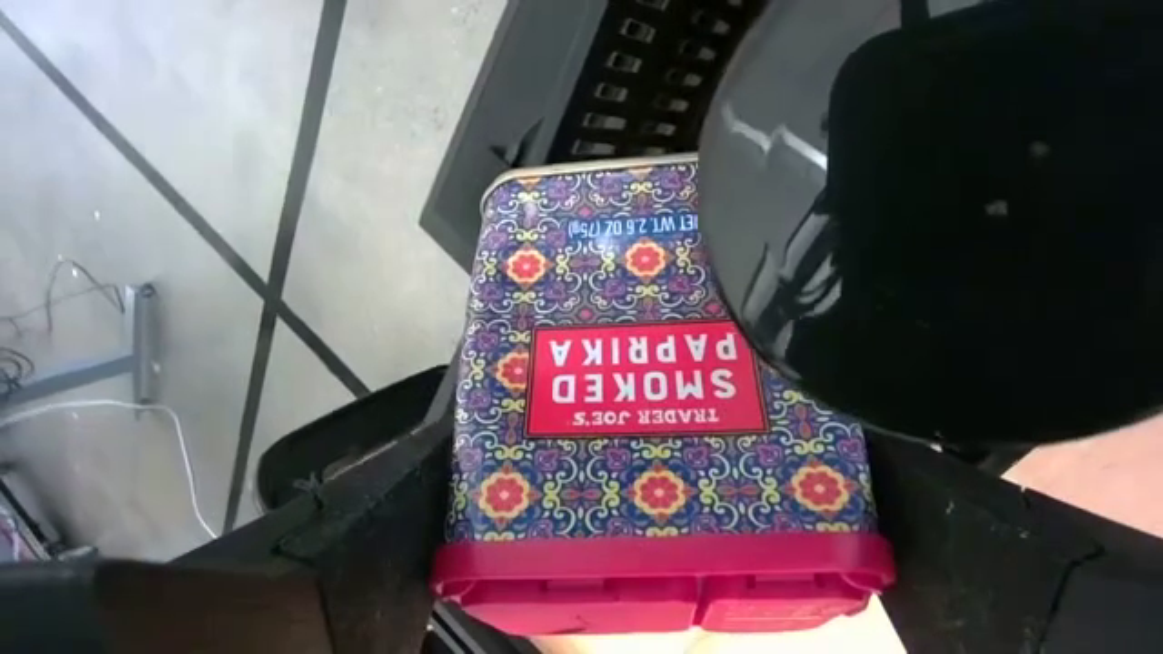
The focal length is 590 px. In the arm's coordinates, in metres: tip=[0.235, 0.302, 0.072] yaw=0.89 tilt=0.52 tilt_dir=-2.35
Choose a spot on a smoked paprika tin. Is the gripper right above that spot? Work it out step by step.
Smoked paprika tin: pixel (665, 391)
Where the gripper would land: (640, 435)
Gap right in the picture ≈ 0.009 m
Gap up in the picture ≈ 0.015 m
Picture right, in the arm's axes = (cos(yaw), sin(yaw)) = (cos(0.89), sin(0.89)) = (0.629, 0.777)
Picture up, in the arm's axes = (-sin(yaw), cos(yaw)) = (-0.777, 0.629)
Move = gap right × picture right + gap up × picture up = 0.009 × (0.629, 0.777) + 0.015 × (-0.777, 0.629) = (-0.006, 0.016) m
Goal = tip + move = (0.235, 0.302) + (-0.006, 0.016) = (0.229, 0.318) m
Length of the move = √((-0.006)² + 0.016²) = 0.017 m
Lined up (within 0.02 m)? 0.017 < 0.02, so yes
